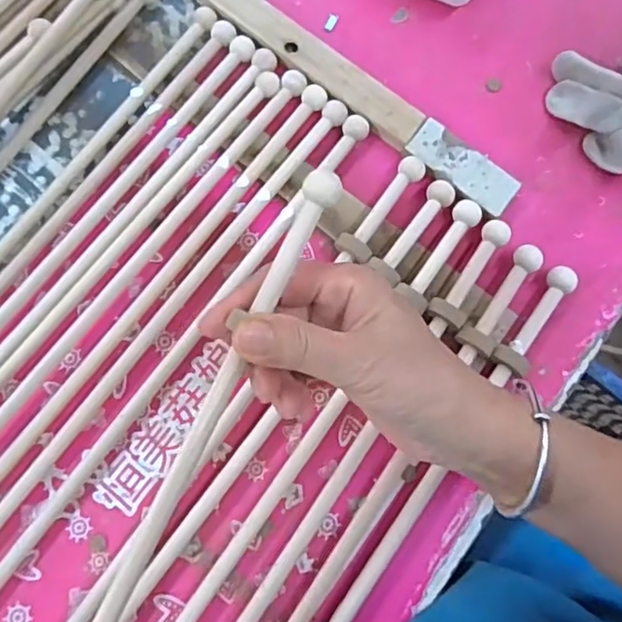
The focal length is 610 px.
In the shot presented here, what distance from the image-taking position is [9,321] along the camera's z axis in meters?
0.422

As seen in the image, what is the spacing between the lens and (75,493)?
411mm

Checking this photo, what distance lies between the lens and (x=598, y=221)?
0.432 m

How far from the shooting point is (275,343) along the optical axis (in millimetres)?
272

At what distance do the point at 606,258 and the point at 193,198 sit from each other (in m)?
0.295

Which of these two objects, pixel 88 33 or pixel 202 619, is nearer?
pixel 202 619

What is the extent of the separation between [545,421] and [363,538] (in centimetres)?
16.3

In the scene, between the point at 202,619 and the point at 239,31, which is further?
the point at 239,31

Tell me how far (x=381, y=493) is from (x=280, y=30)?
329mm

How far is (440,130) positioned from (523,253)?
10.5cm

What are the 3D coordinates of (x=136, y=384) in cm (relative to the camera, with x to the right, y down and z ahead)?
(-11.7, 4.8, 42.0)

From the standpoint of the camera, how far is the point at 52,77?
0.443 m

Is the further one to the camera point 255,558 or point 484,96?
point 484,96

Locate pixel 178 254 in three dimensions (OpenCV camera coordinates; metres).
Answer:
(-0.093, -0.041, 0.429)

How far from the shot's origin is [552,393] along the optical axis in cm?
41.8

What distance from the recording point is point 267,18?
1.419 ft

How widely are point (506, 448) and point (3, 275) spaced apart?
1.130 feet

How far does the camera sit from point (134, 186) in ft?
1.423

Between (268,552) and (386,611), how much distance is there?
0.259 feet

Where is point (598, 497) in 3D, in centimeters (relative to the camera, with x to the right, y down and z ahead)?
(13.6, 8.7, 30.3)

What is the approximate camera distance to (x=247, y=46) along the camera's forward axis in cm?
43.7
